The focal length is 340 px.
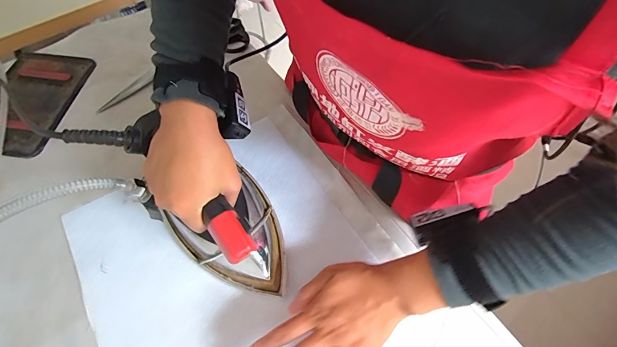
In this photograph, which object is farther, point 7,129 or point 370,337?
point 7,129

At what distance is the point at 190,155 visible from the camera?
0.31 m

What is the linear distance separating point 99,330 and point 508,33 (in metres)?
0.47

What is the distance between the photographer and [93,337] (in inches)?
14.86

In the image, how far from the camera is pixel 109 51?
0.64 meters

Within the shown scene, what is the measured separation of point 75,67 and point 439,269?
672mm

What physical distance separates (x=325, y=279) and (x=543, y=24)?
27.5 cm

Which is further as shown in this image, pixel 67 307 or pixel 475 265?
pixel 67 307

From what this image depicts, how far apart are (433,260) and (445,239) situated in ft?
0.09

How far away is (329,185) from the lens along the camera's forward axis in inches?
18.43

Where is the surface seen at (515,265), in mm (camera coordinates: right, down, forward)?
(168, 75, 273)

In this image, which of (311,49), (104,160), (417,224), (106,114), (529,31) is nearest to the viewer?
(529,31)

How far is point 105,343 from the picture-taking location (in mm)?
372

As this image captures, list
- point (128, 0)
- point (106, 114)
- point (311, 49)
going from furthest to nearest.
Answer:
point (128, 0) → point (106, 114) → point (311, 49)

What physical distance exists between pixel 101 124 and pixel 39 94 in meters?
0.13

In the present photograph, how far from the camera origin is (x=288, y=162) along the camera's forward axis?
1.625ft

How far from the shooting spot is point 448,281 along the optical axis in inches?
11.69

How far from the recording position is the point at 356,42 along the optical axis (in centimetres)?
17.9

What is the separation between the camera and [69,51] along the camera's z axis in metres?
0.63

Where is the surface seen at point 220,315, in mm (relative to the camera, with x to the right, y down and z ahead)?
(-101, 164, 384)

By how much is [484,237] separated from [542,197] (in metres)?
0.06

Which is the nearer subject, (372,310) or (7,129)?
(372,310)

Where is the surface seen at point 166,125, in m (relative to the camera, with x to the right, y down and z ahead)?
(-0.135, -0.045, 0.322)
